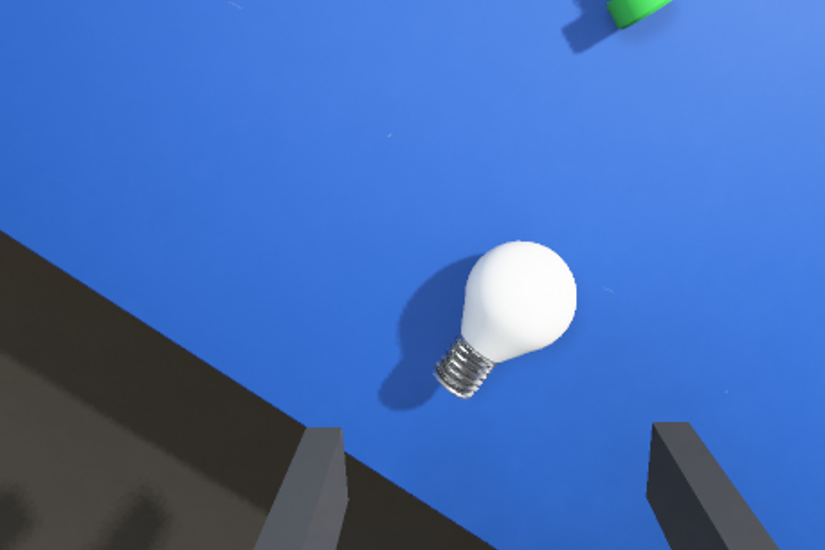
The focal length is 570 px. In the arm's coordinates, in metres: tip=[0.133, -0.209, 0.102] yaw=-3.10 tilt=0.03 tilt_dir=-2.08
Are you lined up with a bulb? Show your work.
Bulb: pixel (507, 312)
Spot straight below the gripper: (473, 308)
Gap right in the picture ~ 0.015 m
Gap up in the picture ~ 0.002 m
Picture right, in the arm's axes = (cos(yaw), sin(yaw)) = (cos(-3.10), sin(-3.10)) = (-0.999, -0.042)
Picture up, in the arm's axes = (-sin(yaw), cos(yaw)) = (0.042, -0.999)
Move = gap right * picture right + gap up * picture up = 0.015 * (-0.999, -0.042) + 0.002 * (0.042, -0.999) = (-0.015, -0.003) m
Goal = tip + move = (0.133, -0.209) + (-0.015, -0.003) = (0.118, -0.212) m
Distance to move = sqrt((-0.015)**2 + (-0.003)**2) = 0.015 m
Lined up (within 0.02 m)? 0.015 < 0.02, so yes
